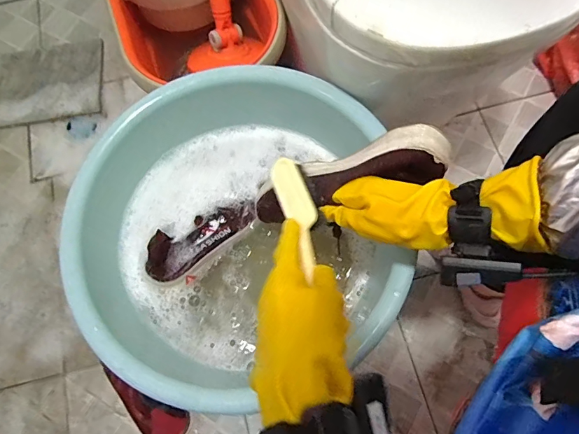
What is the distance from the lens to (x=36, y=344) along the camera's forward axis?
2.469 feet

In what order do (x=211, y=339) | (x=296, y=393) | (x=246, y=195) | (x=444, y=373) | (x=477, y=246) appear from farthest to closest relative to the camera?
(x=444, y=373), (x=246, y=195), (x=211, y=339), (x=477, y=246), (x=296, y=393)

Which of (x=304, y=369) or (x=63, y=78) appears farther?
(x=63, y=78)

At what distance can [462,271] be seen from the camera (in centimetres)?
38.2

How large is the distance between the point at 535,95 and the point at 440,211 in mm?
673

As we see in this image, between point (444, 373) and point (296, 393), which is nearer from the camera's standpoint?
point (296, 393)

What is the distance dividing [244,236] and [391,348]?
0.346m

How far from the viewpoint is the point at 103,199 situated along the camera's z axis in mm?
630

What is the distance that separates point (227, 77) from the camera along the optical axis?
22.42 inches

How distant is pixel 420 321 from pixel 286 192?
0.429m

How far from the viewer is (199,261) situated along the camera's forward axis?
0.589m

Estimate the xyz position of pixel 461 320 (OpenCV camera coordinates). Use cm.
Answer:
(30.7, 18.5, 72.5)

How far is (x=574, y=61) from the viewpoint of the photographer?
2.542 feet

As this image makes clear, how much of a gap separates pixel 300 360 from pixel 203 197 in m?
0.393

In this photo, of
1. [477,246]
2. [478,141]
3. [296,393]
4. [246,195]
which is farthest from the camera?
[478,141]

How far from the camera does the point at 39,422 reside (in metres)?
0.716

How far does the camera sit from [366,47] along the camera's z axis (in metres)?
0.438

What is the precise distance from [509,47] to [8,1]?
115.0 centimetres

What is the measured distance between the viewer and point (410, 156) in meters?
0.425

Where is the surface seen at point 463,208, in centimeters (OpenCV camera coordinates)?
(15.3, -0.8, 35.8)

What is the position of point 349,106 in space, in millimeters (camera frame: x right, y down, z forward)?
(80, -149, 544)

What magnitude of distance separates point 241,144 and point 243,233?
145mm

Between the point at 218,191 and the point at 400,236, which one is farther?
the point at 218,191
